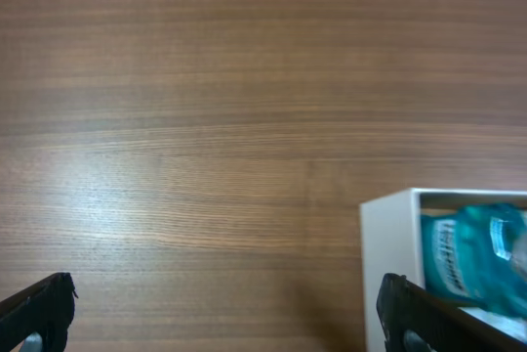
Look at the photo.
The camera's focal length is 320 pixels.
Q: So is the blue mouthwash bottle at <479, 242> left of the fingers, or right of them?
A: Right
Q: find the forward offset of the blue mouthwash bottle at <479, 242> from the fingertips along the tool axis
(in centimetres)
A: 9.8 cm
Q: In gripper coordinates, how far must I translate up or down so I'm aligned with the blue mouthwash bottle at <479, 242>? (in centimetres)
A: Down 5.9 cm
